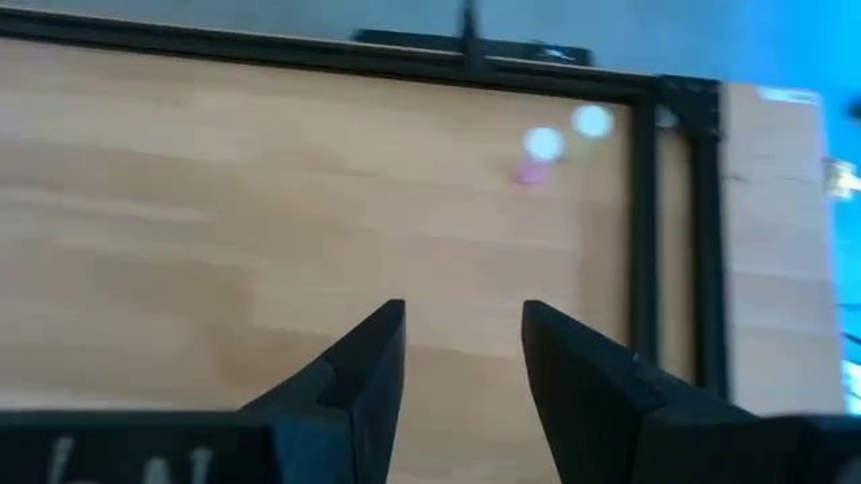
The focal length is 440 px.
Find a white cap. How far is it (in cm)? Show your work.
Location: (542, 140)
Edge pixels: (523, 145), (564, 145)
Span in the image = 564 - 523 = 41 px
Real span: about 3.1 cm
Depth = focal length * real span / span in the image = 440 * 3.1 / 41 = 33.3 cm
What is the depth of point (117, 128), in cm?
40.6
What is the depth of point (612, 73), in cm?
40.3
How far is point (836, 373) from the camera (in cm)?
35.1
